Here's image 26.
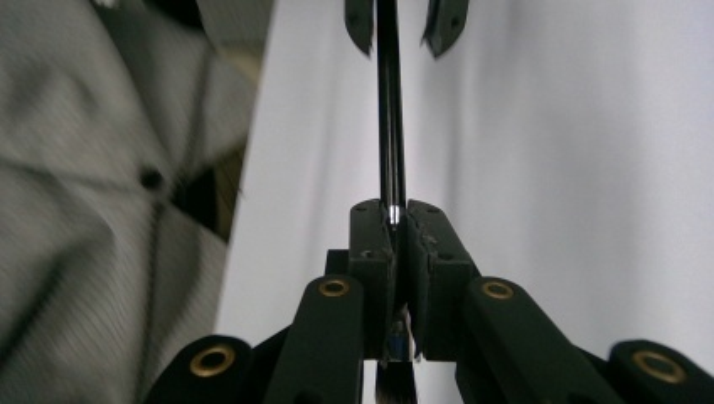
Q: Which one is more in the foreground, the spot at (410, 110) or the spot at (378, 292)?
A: spot at (378, 292)
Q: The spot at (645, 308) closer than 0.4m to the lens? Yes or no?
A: Yes
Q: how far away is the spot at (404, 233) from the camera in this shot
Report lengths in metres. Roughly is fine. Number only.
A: 0.10
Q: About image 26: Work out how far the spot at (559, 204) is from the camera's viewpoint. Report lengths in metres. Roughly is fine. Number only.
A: 0.18
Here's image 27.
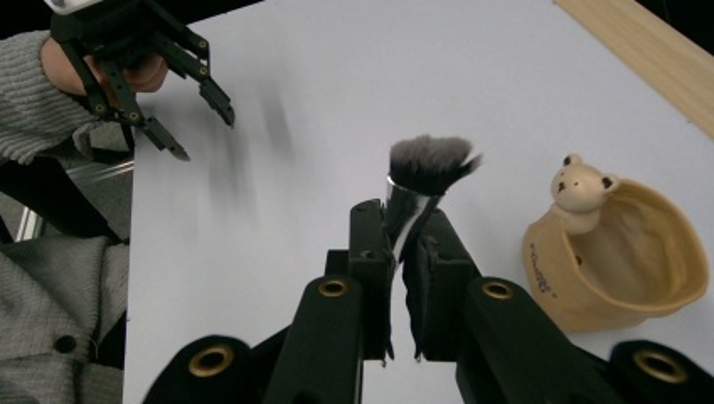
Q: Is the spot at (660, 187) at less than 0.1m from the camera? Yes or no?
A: No
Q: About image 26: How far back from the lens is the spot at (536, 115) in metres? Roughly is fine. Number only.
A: 0.20
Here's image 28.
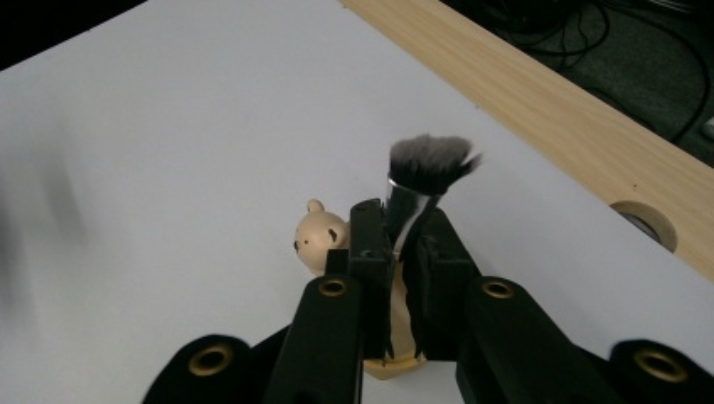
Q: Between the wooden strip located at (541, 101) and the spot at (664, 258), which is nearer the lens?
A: spot at (664, 258)
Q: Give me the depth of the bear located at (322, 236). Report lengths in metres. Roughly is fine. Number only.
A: 0.16
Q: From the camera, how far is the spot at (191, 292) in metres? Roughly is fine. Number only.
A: 0.26
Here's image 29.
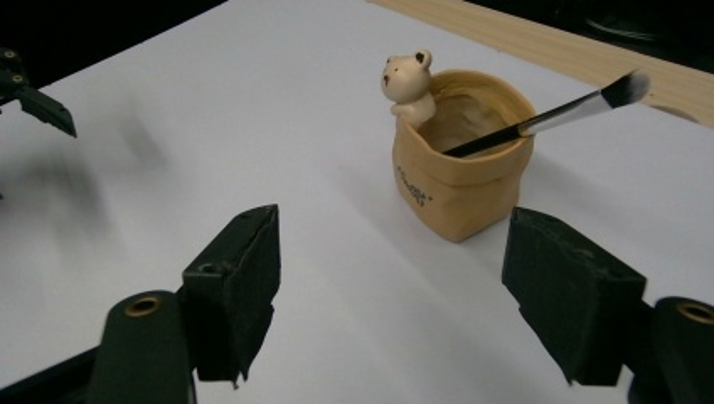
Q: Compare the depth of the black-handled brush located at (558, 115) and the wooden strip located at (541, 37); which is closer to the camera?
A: black-handled brush
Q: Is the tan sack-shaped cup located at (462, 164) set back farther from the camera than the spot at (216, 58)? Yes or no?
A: No
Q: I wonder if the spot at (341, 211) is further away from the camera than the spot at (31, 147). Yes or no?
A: No
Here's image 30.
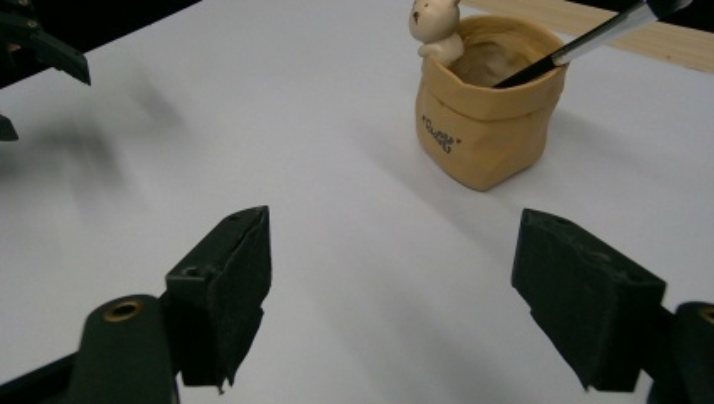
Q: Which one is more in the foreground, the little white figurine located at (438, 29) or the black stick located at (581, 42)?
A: black stick
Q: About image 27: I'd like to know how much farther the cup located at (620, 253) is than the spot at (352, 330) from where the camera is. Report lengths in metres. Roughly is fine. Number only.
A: 0.18
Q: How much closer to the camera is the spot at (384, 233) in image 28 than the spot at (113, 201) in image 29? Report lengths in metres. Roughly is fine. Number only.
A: 0.23
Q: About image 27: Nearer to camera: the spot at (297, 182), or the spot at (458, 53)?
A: spot at (297, 182)
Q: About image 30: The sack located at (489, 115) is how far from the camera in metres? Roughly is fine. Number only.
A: 0.18
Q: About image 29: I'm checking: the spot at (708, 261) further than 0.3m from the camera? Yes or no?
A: No
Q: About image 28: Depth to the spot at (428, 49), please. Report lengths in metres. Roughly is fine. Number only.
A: 0.38
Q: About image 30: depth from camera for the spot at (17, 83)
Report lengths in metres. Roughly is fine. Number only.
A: 0.47
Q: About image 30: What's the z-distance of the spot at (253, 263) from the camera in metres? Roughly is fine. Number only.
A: 0.08
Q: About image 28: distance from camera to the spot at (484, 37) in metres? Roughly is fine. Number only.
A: 0.38
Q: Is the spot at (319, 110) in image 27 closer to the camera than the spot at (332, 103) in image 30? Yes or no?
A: No
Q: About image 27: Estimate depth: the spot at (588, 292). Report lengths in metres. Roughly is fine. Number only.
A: 0.18
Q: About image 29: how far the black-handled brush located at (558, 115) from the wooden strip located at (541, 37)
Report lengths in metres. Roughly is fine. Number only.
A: 0.29
